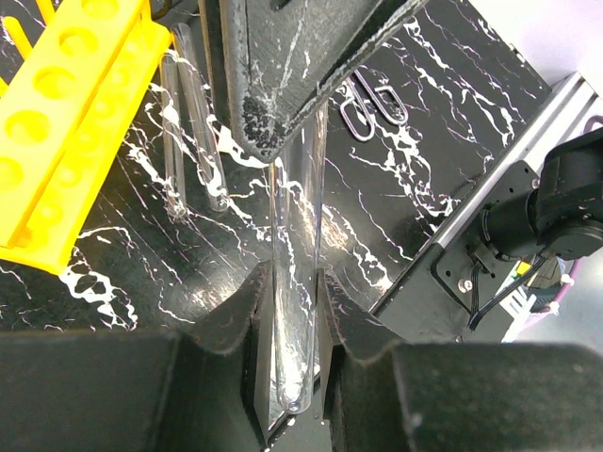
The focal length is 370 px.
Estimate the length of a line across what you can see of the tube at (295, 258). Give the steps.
Actual size ≈ 1.7 cm
Opposite edges: (273, 257), (318, 259)
Size in pixels = √((318 - 273)² + (259 - 257)²) = 45 px
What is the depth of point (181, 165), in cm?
31.9
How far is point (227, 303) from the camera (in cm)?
10.1
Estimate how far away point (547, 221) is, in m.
0.297
